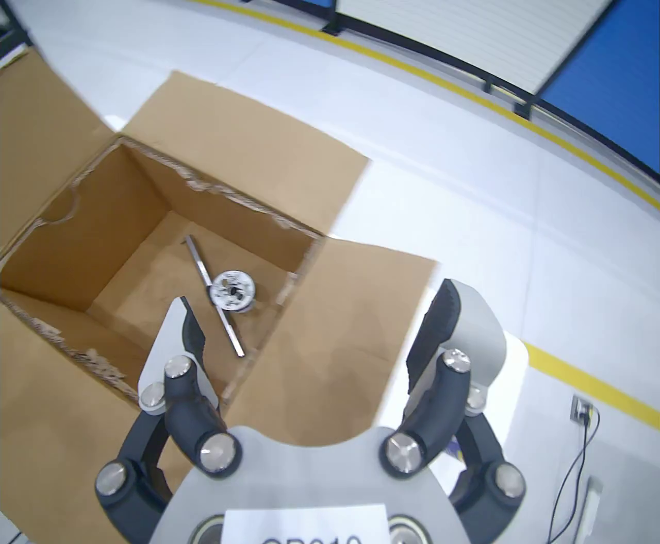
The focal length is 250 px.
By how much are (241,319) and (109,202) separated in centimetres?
24.6

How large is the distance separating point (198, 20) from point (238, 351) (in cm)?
246.6

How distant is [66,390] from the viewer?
201 millimetres

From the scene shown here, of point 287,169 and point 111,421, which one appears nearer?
point 111,421

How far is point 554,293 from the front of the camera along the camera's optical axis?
3.682 feet

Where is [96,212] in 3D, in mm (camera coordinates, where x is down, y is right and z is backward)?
(-88, -296, -318)

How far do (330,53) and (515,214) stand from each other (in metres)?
1.584

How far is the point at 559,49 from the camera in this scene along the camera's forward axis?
1229 millimetres

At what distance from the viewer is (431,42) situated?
152.5 cm

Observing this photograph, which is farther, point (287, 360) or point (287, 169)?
point (287, 169)

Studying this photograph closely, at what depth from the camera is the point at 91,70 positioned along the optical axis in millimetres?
1378

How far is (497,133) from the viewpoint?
1.464 metres

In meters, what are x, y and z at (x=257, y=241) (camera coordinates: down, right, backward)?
(-0.051, -0.093, -0.365)

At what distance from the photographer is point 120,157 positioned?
311 mm

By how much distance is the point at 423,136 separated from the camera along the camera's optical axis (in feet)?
4.549

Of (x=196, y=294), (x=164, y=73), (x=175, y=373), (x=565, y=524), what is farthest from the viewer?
(x=164, y=73)

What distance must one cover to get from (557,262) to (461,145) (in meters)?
0.820

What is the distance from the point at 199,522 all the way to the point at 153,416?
4.1cm

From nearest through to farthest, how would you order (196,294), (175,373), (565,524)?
(175,373)
(196,294)
(565,524)

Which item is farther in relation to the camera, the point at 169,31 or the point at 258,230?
the point at 169,31

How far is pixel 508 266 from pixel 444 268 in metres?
0.342

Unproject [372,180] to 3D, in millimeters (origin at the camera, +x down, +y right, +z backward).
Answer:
(-490, 265, -1242)

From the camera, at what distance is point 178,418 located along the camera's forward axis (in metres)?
0.067
